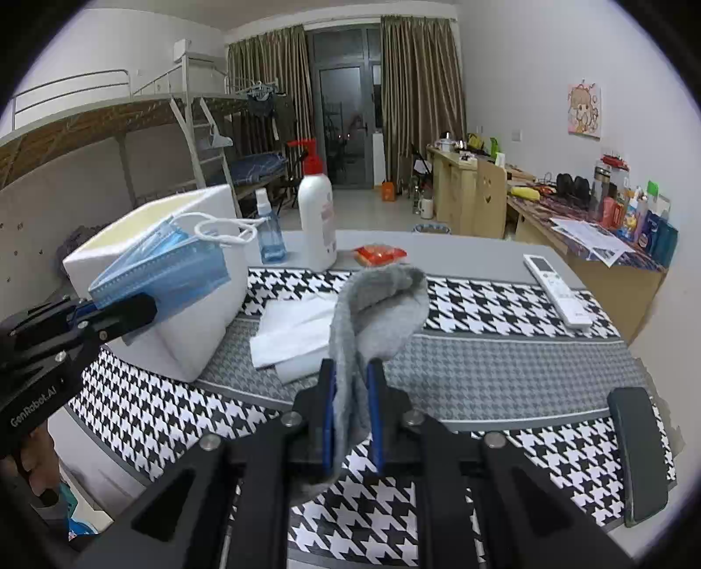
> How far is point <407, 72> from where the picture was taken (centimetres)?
256.5
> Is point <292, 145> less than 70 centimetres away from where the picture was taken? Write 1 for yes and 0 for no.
1
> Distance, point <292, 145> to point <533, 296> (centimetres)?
40.6
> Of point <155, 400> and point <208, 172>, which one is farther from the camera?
point <208, 172>
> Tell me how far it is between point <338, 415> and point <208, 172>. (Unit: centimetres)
383.9
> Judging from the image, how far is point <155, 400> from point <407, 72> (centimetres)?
400.3
